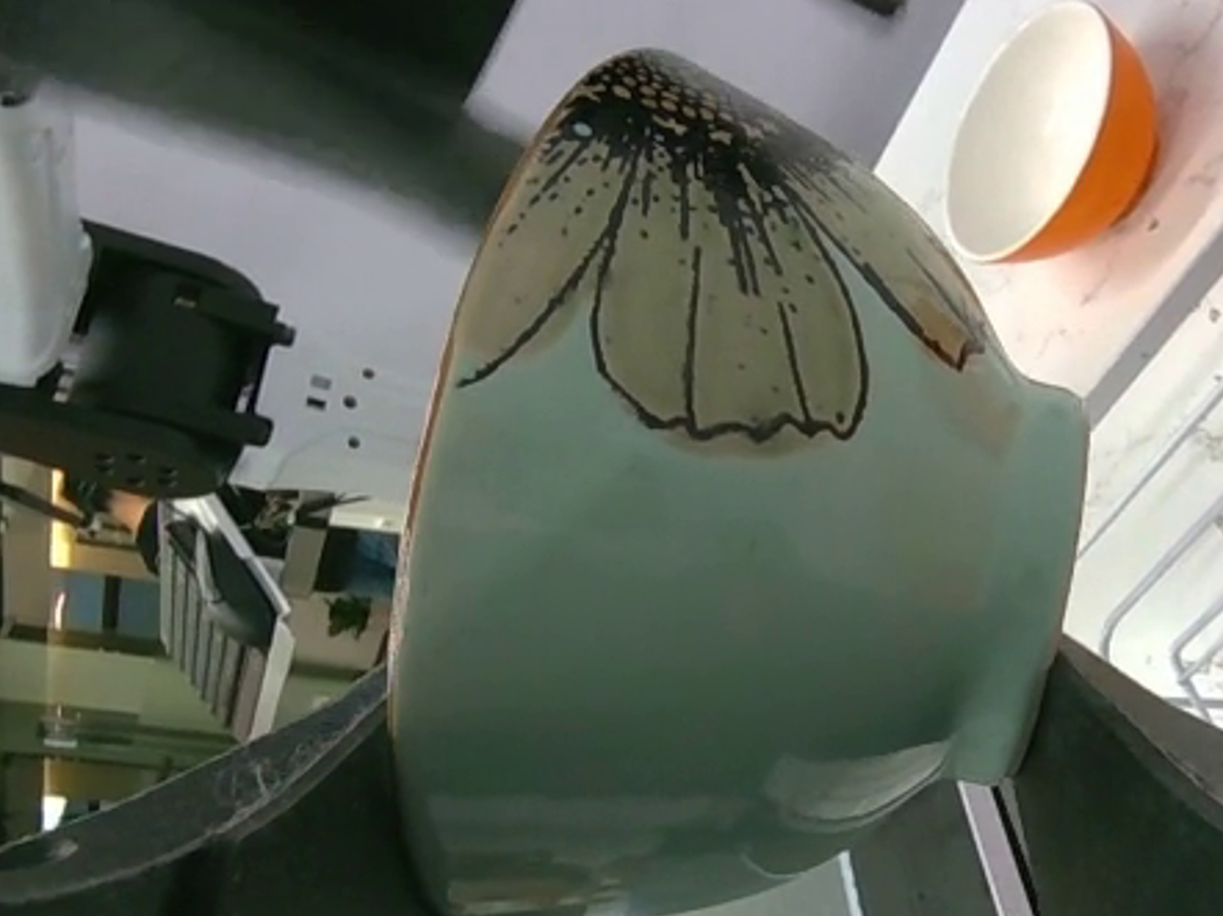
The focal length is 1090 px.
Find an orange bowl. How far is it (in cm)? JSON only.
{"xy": [1055, 145], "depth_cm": 52.2}
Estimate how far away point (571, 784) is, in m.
0.102
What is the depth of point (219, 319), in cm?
45.0
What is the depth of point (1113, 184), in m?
0.449
